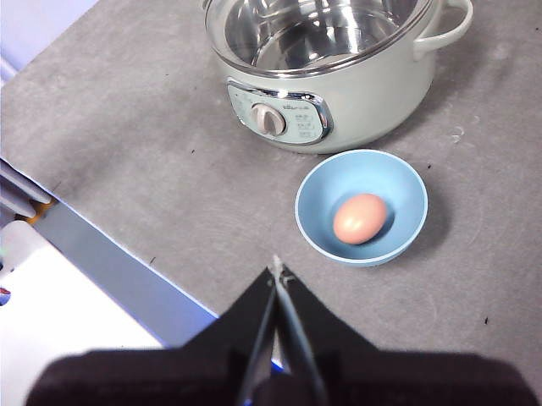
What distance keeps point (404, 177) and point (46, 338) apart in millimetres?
432

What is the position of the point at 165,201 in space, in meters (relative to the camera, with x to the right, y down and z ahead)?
(-0.143, 0.000, 0.487)

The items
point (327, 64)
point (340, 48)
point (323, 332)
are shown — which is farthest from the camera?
point (340, 48)

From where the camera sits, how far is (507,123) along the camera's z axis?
1.361ft

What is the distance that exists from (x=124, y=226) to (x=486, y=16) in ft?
1.772

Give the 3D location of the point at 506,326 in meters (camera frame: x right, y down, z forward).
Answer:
(0.192, 0.104, 0.321)

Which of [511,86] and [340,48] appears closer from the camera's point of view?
[511,86]

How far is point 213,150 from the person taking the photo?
50.9 cm

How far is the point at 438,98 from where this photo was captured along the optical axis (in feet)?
1.494

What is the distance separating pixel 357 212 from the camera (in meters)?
0.366

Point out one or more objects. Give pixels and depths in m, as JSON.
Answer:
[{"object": "smooth oval egg", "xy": [360, 217], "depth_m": 0.363}]

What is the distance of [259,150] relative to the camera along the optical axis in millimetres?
489

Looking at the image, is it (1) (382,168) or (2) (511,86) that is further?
(2) (511,86)

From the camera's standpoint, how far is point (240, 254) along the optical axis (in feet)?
1.383

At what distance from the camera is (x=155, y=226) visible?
1.546ft

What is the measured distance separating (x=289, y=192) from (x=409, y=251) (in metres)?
0.148

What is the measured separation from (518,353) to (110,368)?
0.350m

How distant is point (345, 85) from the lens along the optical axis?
1.136 feet
